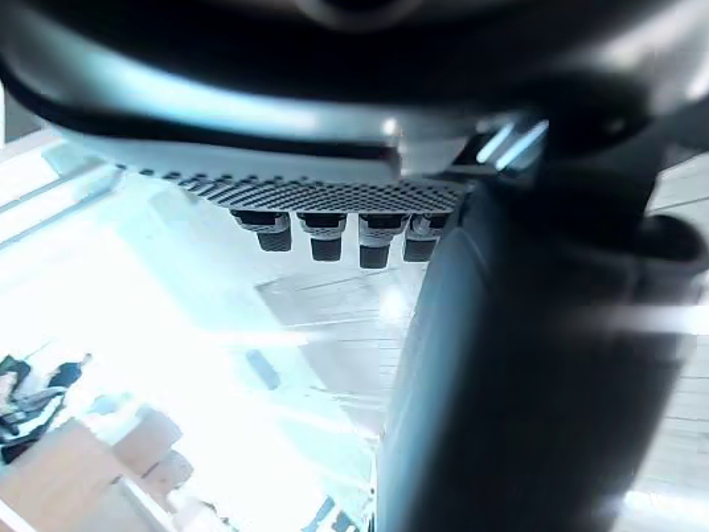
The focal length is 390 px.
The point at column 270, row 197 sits 8 centimeters from the camera.
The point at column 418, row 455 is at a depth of 5 centimeters.
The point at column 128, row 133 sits 5 centimeters from the camera.
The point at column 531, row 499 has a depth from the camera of 4 centimeters.
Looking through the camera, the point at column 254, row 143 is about 5 centimeters away.
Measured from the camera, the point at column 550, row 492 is 4 centimeters away.
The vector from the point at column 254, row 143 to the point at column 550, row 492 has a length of 6 centimeters.
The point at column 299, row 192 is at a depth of 7 centimeters.
